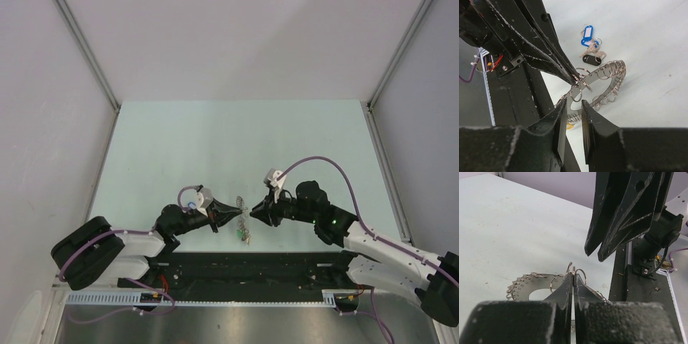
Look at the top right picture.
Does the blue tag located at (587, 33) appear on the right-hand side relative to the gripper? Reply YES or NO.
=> YES
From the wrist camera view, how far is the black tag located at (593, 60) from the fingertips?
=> I'd put it at 20.7 centimetres.
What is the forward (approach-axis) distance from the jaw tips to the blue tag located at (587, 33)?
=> The blue tag located at (587, 33) is 25.7 centimetres ahead.
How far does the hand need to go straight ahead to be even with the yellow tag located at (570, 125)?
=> The yellow tag located at (570, 125): 4.3 centimetres.
